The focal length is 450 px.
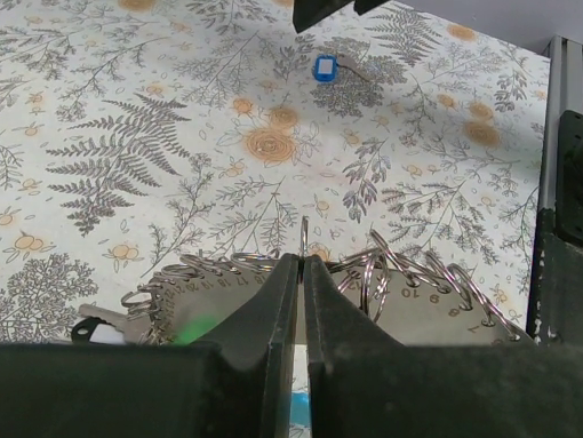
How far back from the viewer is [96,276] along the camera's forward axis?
28.3 cm

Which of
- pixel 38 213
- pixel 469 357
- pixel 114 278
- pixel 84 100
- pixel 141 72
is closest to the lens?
pixel 469 357

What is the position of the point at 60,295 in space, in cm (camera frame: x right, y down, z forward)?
(-13.8, 4.6, 27.1)

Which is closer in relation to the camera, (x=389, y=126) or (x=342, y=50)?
(x=389, y=126)

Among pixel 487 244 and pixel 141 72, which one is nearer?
pixel 487 244

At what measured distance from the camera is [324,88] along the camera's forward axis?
1.466ft

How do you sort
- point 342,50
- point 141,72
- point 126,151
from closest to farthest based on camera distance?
point 126,151 < point 141,72 < point 342,50

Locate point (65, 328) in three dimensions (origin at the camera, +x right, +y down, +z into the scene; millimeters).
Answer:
(-129, 63, 259)

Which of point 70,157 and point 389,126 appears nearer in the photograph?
point 70,157

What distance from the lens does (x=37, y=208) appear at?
30.7 centimetres

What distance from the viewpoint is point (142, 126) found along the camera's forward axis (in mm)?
373

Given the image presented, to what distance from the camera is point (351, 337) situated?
82 mm

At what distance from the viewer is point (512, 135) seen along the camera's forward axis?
445mm

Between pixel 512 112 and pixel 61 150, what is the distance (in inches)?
17.41

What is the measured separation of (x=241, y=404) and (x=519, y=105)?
0.531 meters

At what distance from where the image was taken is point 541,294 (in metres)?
0.321

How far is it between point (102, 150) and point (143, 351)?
349mm

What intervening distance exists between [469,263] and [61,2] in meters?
0.484

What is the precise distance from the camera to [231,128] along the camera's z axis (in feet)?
1.272

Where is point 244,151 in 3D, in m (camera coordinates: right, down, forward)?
(-0.039, -0.056, 0.372)

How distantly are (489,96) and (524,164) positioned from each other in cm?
10.8

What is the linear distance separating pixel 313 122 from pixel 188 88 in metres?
0.121

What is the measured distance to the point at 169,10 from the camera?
49.7cm
